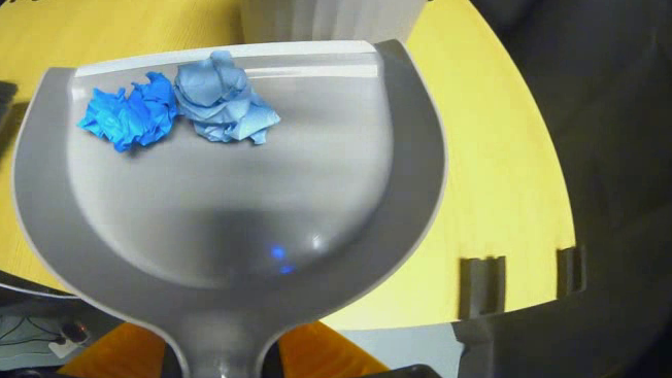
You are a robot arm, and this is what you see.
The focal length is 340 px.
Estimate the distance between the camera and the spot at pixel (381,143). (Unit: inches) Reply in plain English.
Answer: The depth is 7.1in.
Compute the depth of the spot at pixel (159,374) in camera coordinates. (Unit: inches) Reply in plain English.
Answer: Depth: 2.9in.
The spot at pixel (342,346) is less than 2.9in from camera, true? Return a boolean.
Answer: False
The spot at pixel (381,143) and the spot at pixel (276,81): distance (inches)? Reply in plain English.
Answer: Just about 2.8in.
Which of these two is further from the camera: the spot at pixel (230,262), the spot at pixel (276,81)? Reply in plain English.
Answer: The spot at pixel (276,81), I'd say.
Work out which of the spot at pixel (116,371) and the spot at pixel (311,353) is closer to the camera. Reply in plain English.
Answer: That would be the spot at pixel (116,371).
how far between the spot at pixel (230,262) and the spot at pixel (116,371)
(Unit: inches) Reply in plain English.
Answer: approx 3.2in
